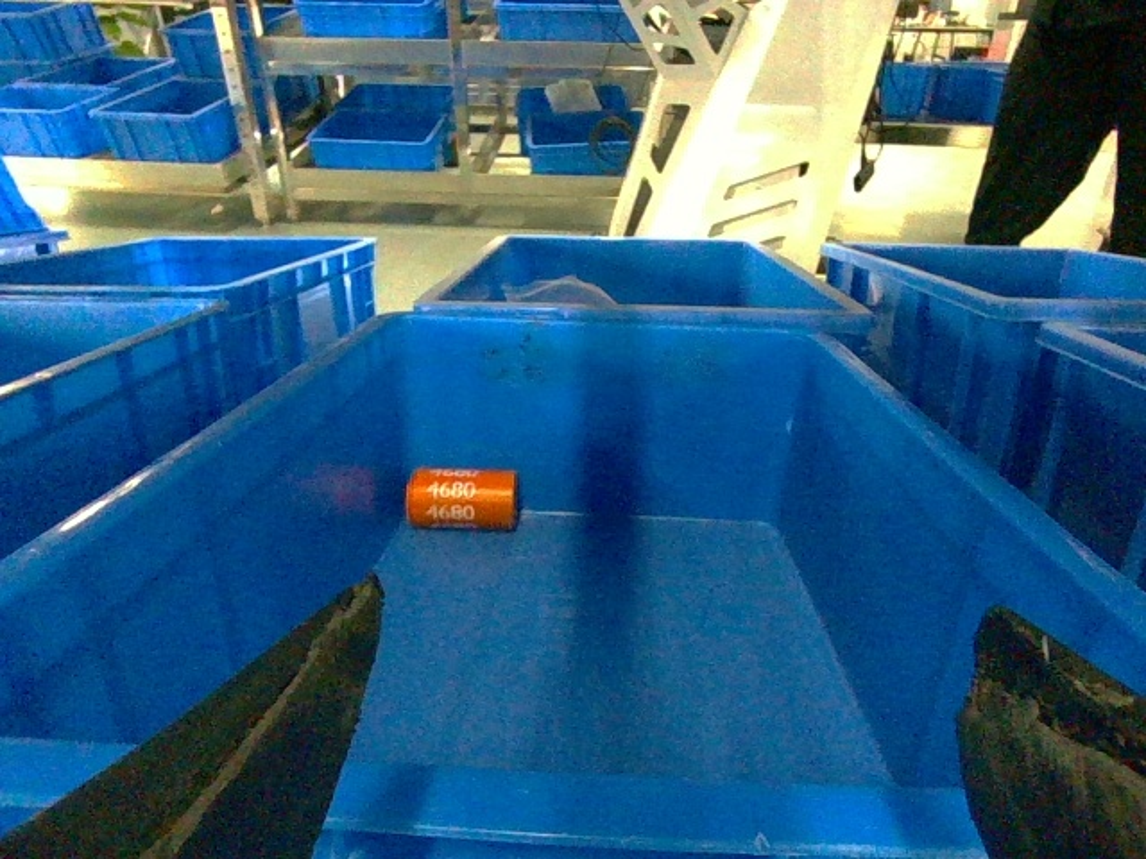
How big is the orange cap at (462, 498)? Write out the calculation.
Actual size ≈ 8.2 cm
Edge pixels: (405, 497), (518, 500)
Size in the image = √((518 − 405)² + (500 − 497)²) = 113 px
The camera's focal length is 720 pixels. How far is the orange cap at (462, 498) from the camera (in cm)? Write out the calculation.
Depth = focal length × actual size ÷ size in the image = 720 × 8.2 ÷ 113 = 52.2 cm
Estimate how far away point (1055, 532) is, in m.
0.236
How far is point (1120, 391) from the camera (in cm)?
44.0
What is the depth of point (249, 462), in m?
0.313
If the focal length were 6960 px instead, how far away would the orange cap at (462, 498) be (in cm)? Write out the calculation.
Depth = focal length × actual size ÷ size in the image = 6960 × 8.2 ÷ 113 = 505.1 cm
